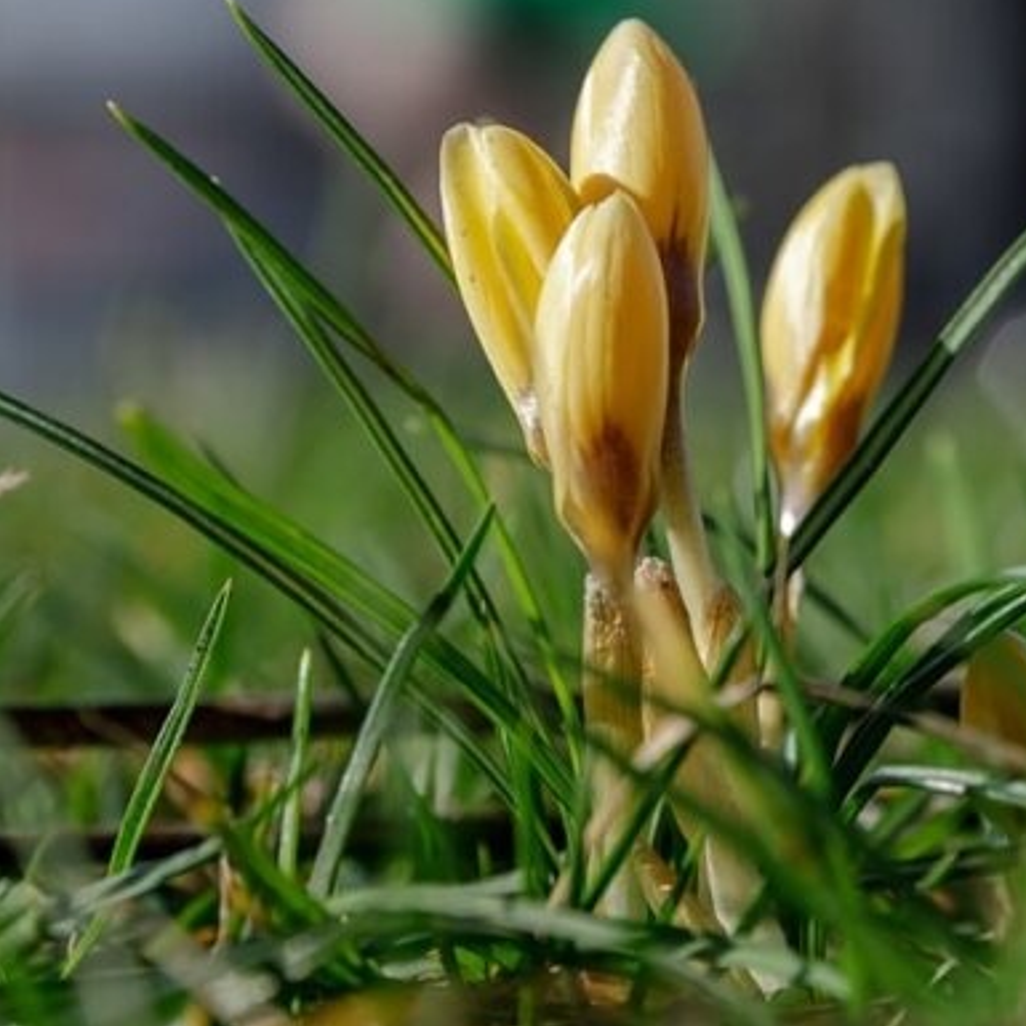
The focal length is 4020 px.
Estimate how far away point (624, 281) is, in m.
0.334
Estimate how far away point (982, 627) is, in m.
0.348
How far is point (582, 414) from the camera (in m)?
0.337
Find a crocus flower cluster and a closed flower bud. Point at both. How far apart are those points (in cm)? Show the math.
Crocus flower cluster: pixel (627, 358), depth ≈ 33.6 cm
Closed flower bud: pixel (606, 379), depth ≈ 33.6 cm
Difference in the image plane ≈ 0.3 cm
Depth difference = 33.6 − 33.6 = 0.0 cm
Straight-line distance = √(difference in the image plane² + depth difference²) = √(0.3² + 0.0²) = 0.3 cm
